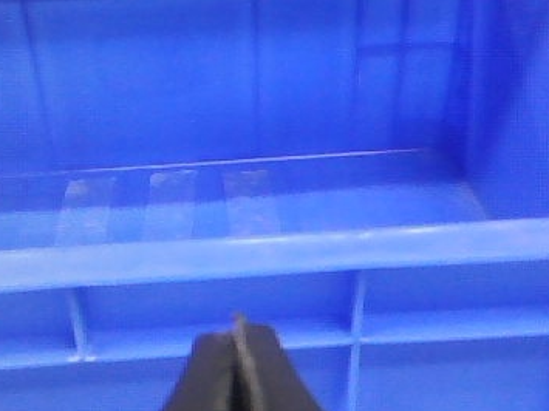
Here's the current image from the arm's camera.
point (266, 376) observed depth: 9.7 centimeters
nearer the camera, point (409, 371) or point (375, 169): point (409, 371)
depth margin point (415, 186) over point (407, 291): 29.3 centimeters
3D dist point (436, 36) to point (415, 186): 9.1 centimeters
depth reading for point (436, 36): 46.0 centimeters
